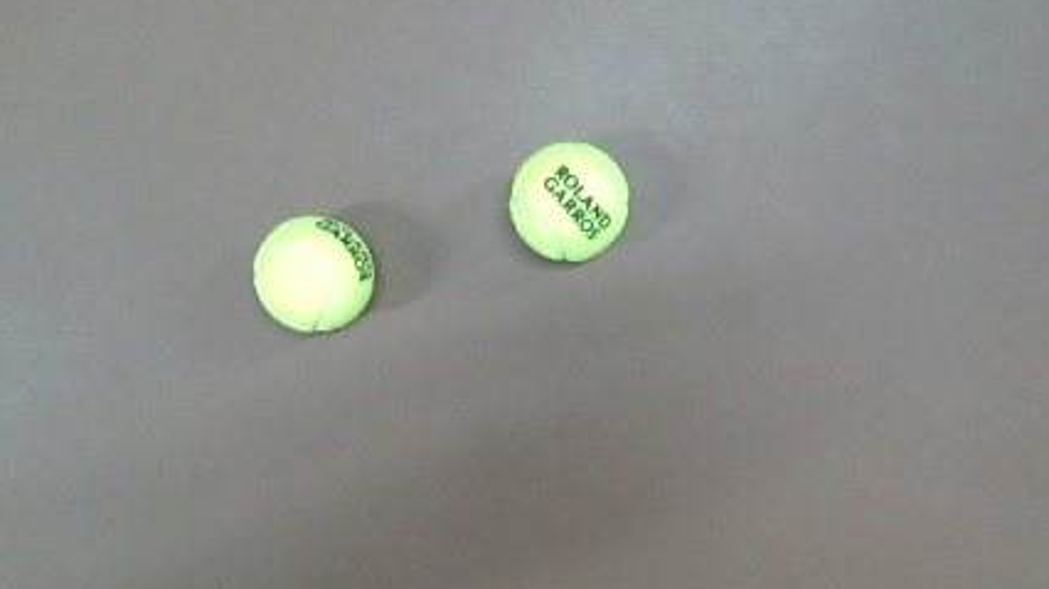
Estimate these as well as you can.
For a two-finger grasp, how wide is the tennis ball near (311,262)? The true width of the tennis ball near (311,262) is 0.067 m.
